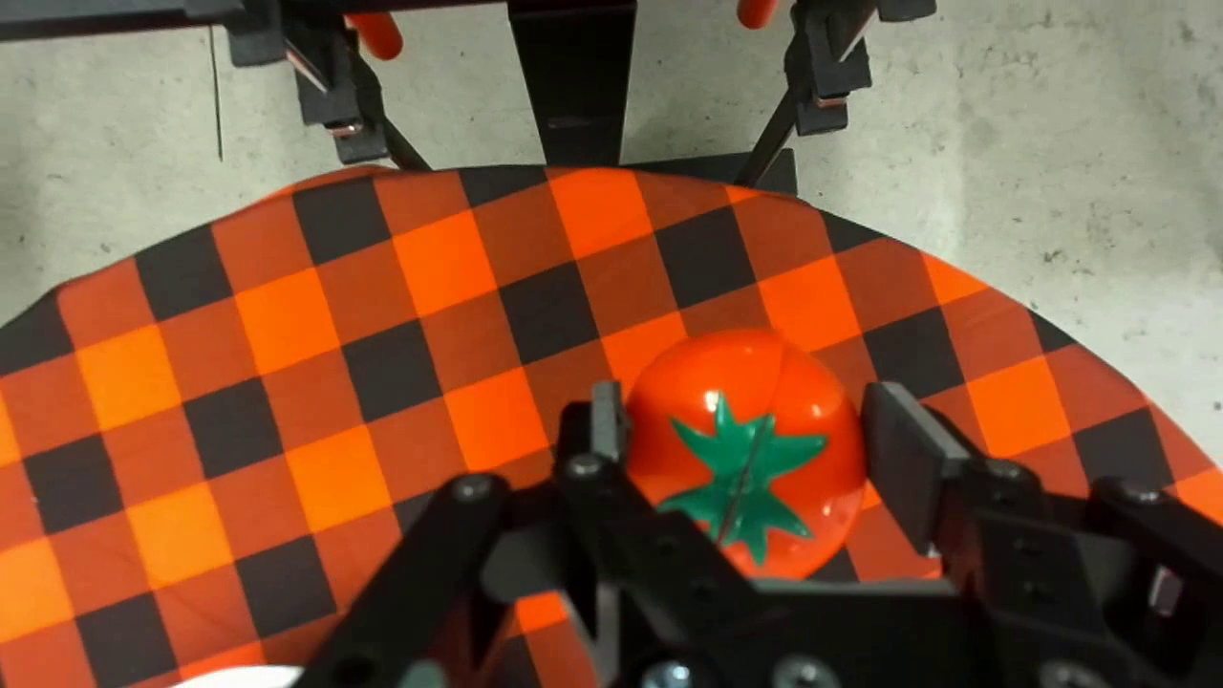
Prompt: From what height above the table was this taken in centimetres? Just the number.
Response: 35

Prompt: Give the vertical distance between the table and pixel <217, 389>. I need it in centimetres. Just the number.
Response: 0

